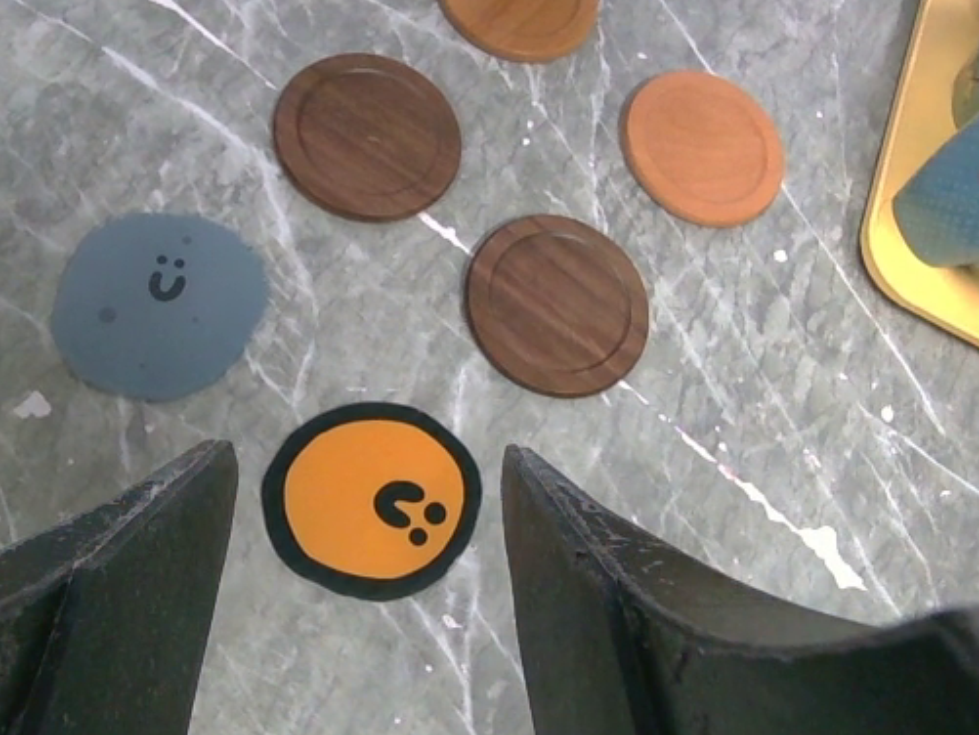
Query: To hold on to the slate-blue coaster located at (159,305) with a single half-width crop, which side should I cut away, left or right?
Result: right
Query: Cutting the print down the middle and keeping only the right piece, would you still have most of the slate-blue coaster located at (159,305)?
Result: no
